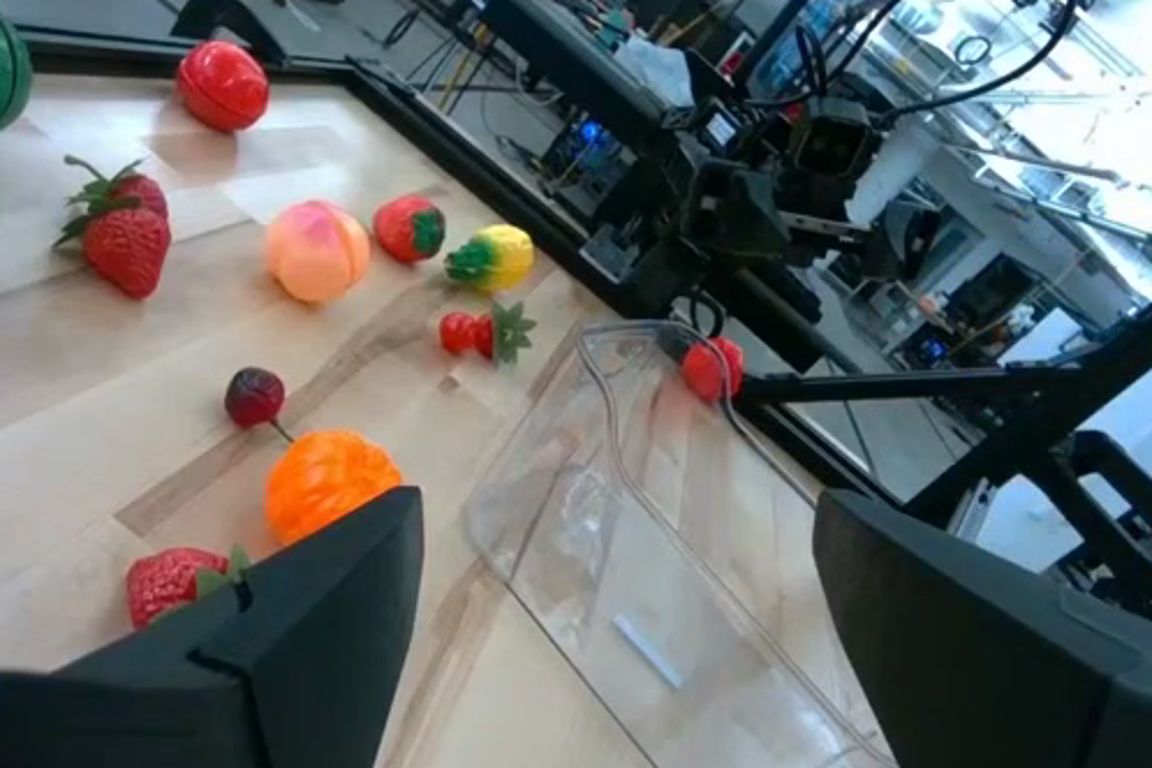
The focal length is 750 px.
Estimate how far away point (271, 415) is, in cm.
27.1
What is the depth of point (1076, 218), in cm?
351.3
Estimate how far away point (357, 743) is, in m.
0.081
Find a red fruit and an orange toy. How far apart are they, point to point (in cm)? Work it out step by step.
Red fruit: pixel (165, 574), depth ≈ 20.2 cm
Orange toy: pixel (350, 466), depth ≈ 25.0 cm
Difference in the image plane ≈ 4.5 cm
Depth difference = 25.0 - 20.2 = 4.8 cm
Total distance = sqrt(difference in the image plane^2 + depth difference^2) = sqrt(4.5^2 + 4.8^2) = 6.6 cm
